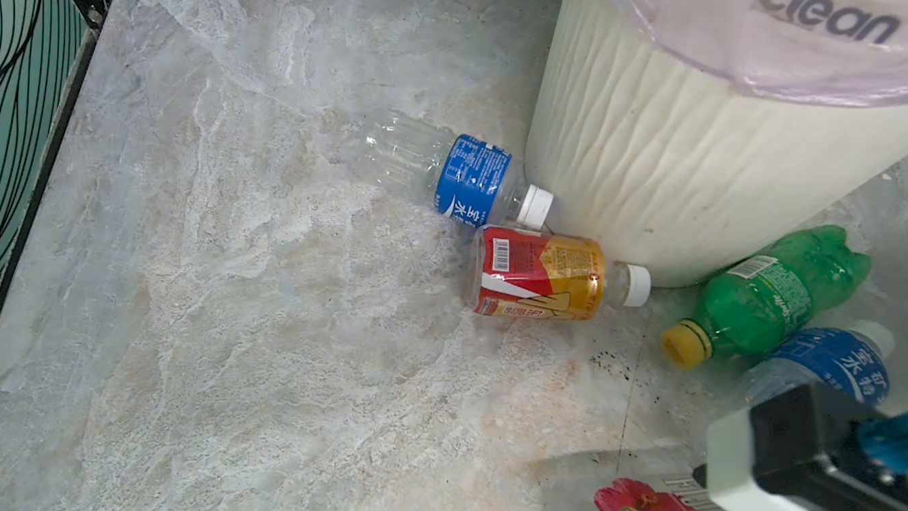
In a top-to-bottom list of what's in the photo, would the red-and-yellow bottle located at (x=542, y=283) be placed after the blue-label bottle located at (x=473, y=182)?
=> yes
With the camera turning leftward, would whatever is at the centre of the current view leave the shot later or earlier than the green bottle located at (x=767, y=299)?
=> later
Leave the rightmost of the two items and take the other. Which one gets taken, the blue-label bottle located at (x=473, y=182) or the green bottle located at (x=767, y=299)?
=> the blue-label bottle
